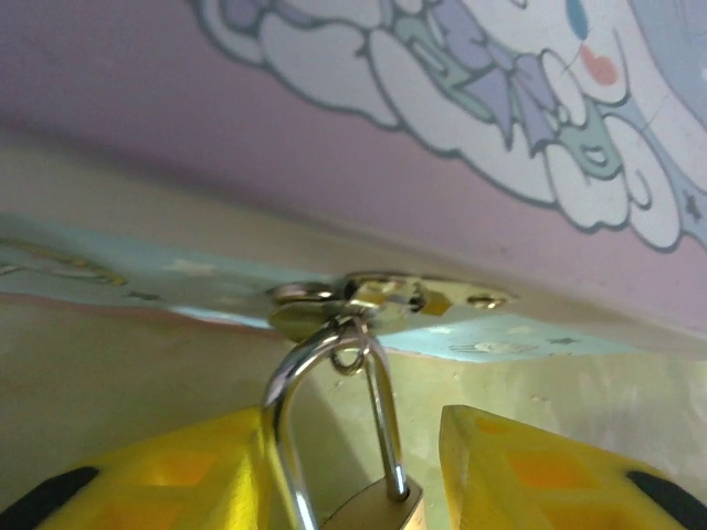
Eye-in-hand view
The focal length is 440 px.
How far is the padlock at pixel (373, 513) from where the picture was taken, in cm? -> Around 8.6 cm
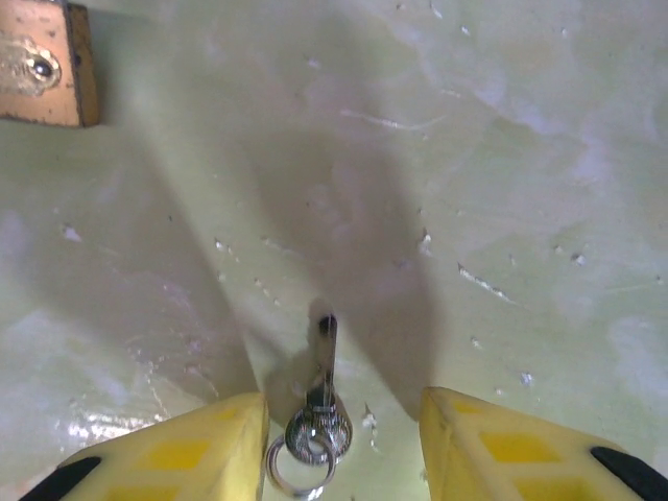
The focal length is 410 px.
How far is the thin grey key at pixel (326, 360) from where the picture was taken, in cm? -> Around 9.7 cm
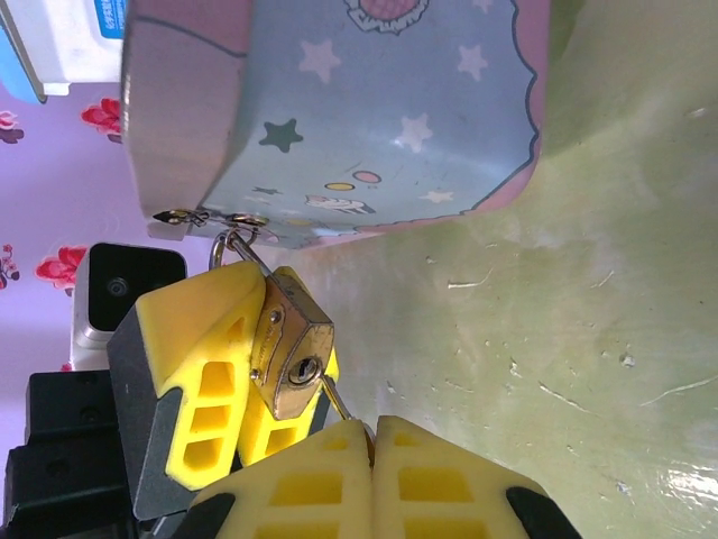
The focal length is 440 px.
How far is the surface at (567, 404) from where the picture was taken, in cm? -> Around 11.7 cm
